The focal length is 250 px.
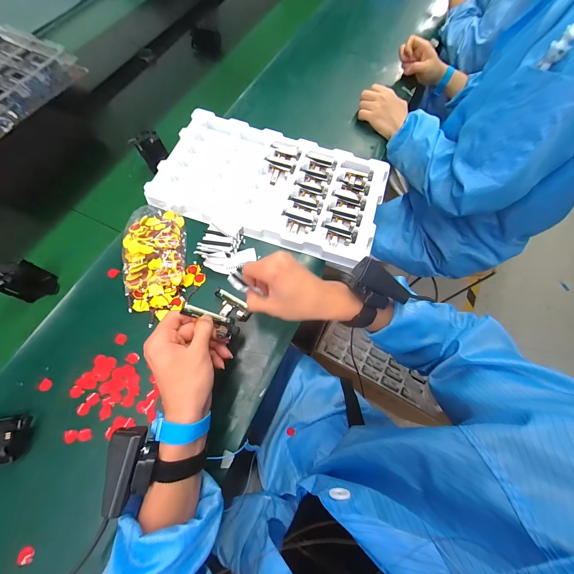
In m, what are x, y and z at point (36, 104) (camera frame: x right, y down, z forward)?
(-0.529, -0.386, 0.527)

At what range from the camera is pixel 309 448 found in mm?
459

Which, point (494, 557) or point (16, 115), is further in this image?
point (16, 115)

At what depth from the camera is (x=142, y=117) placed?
0.651 meters

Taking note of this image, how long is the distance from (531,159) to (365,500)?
0.523 metres

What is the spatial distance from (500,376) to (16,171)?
2.863 feet

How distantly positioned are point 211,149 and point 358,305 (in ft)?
1.500

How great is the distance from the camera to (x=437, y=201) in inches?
19.91

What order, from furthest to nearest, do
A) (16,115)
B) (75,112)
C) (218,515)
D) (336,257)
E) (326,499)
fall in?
(75,112), (16,115), (336,257), (218,515), (326,499)

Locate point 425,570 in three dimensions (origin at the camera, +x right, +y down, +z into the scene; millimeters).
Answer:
(91, 186, 164)

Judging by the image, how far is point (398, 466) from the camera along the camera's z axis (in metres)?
0.263

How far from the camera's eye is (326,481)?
30.4cm

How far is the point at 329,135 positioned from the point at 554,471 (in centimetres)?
64.0

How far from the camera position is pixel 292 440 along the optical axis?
0.505 meters

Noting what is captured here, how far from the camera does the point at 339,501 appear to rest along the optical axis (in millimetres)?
233

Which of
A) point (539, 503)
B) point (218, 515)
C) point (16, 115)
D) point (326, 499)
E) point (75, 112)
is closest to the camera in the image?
point (539, 503)

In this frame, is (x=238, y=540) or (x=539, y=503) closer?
(x=539, y=503)

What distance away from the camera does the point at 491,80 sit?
1.290 feet

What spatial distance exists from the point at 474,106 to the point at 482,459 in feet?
1.736

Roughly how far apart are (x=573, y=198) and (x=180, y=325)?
71.9cm

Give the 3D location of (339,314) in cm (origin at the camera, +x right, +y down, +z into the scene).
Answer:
(6.5, 3.4, 30.5)

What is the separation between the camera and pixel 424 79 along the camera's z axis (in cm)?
63.6

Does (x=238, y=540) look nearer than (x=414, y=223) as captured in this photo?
Yes
